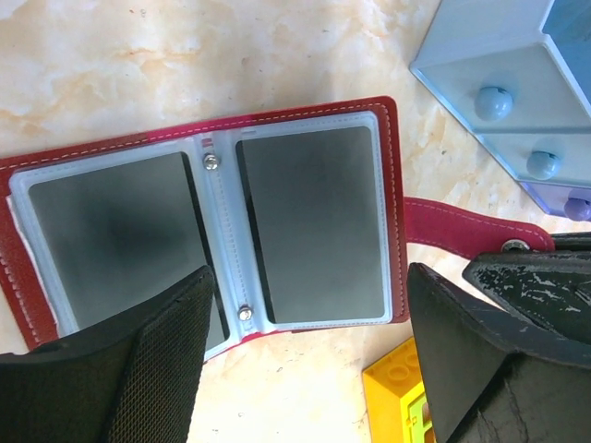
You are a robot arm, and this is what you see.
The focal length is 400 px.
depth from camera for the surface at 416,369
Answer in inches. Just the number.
9.5
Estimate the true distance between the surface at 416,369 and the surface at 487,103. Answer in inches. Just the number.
6.3
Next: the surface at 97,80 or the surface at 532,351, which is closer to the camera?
surface at 532,351
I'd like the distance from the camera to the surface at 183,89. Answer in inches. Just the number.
6.2
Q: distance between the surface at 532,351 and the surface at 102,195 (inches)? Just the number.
5.1
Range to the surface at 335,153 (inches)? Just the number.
5.8
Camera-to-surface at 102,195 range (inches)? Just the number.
5.4
